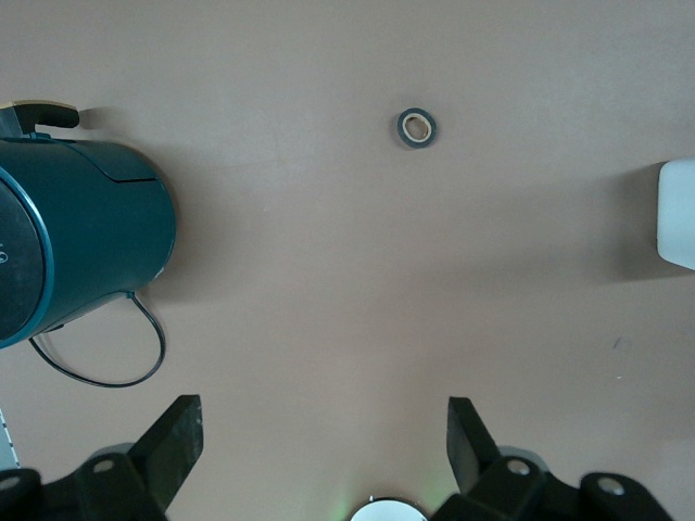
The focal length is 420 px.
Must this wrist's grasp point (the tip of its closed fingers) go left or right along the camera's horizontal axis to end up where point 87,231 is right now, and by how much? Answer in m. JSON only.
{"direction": "left", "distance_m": 0.270}

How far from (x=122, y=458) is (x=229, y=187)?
0.56 meters

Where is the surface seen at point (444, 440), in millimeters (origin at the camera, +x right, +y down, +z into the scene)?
(155, 289, 692)

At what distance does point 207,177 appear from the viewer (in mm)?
624

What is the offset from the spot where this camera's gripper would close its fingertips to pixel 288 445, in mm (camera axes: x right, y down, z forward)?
(-96, 245, 550)

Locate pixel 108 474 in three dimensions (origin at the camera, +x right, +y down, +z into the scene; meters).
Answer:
(-0.059, 0.051, 0.101)

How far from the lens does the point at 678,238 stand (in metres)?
0.54

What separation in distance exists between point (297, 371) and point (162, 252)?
0.911 ft

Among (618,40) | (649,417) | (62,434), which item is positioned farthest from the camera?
(62,434)

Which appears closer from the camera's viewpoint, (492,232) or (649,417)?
(492,232)

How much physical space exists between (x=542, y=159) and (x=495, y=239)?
0.13m

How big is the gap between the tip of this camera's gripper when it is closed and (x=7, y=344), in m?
0.41

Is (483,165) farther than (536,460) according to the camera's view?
No

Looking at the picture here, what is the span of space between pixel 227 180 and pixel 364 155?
206 millimetres

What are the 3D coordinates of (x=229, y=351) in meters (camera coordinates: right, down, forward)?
(-0.197, 0.140, 0.684)

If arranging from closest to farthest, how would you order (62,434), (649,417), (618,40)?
(618,40) < (649,417) < (62,434)

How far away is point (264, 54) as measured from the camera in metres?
0.58

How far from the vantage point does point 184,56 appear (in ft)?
1.93

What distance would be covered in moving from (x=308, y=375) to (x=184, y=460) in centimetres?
55.8

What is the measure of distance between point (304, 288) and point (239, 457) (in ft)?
1.09

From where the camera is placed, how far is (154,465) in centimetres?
11.7

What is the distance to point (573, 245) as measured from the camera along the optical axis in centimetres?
60.7

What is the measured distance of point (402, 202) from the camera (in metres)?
0.61

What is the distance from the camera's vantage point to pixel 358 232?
0.63 metres

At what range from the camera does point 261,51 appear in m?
0.58

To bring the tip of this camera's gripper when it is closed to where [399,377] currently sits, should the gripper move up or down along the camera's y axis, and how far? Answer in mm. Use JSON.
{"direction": "down", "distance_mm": 117}
